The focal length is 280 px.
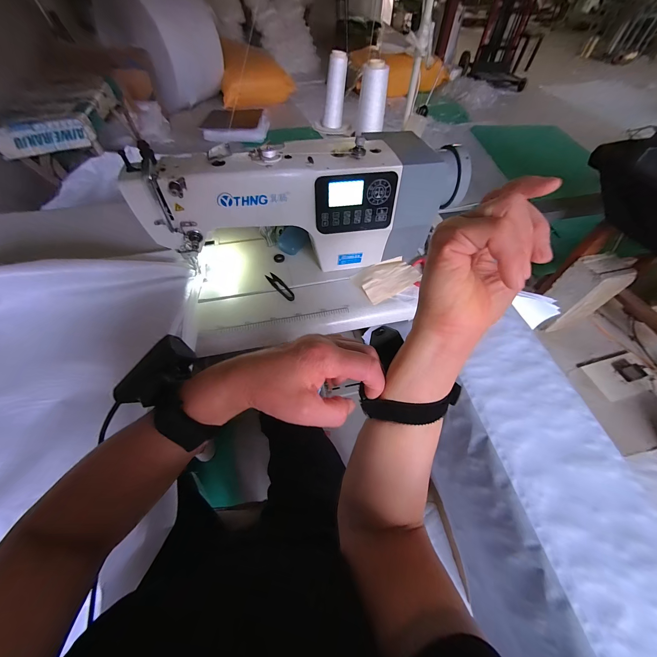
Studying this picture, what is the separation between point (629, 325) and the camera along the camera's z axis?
59.69 inches

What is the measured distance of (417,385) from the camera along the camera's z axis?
0.725 feet

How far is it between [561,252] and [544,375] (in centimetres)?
155.5

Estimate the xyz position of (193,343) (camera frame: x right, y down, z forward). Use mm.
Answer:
(-255, 27, 525)

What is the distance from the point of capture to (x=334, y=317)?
0.569m

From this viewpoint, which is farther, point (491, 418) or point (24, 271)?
point (491, 418)

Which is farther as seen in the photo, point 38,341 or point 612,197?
point 612,197

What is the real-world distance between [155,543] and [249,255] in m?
0.558

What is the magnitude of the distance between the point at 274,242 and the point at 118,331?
38.4 centimetres

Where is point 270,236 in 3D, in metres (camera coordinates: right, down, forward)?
(-0.145, -0.228, 0.691)

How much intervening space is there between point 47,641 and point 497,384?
0.805 meters

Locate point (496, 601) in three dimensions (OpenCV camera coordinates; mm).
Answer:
(367, 595, 606)

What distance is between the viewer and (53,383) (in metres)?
0.507

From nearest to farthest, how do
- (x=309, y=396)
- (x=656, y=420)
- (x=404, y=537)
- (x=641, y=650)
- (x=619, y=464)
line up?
1. (x=309, y=396)
2. (x=404, y=537)
3. (x=641, y=650)
4. (x=619, y=464)
5. (x=656, y=420)

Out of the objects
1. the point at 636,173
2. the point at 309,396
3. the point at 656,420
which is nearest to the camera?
the point at 309,396

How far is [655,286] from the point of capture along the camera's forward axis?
1.488 m

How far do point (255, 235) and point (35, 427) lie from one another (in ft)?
1.839

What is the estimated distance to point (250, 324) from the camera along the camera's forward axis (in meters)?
0.551

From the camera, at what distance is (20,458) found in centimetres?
46.2

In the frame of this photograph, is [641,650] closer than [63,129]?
Yes

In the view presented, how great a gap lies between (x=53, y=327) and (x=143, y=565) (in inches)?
17.25

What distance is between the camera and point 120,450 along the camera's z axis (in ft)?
0.797

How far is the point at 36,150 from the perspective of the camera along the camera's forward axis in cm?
153.4
